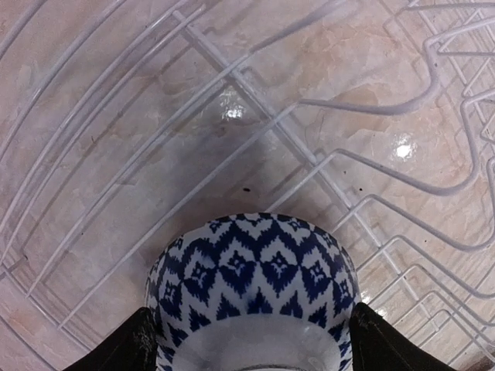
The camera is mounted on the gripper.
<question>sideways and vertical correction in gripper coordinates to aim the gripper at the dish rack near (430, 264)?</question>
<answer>right: 5.4 inches and down: 1.6 inches</answer>
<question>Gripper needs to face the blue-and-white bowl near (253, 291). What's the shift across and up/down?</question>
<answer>right: 0.0 inches and up: 0.8 inches</answer>
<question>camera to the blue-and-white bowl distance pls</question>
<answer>3.2 inches</answer>
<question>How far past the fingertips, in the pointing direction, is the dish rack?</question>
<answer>2.5 inches</answer>
